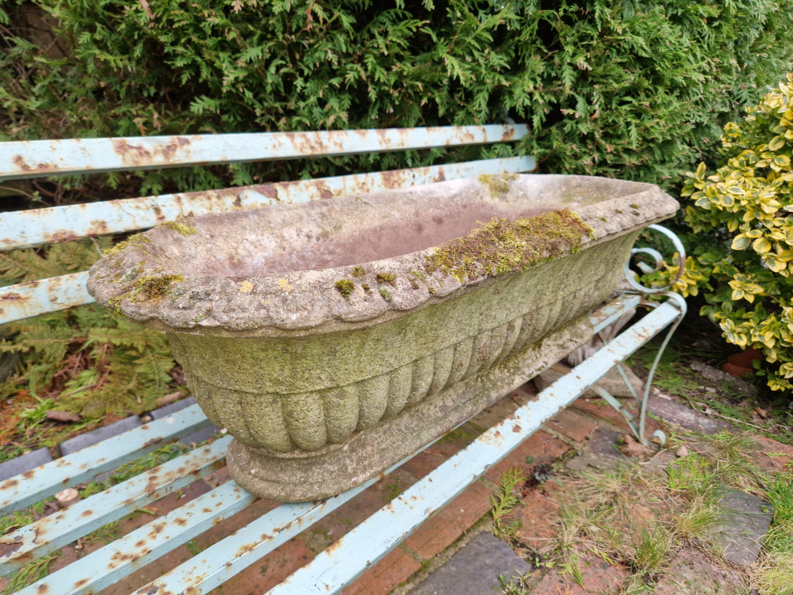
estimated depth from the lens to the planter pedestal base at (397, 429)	805 millimeters
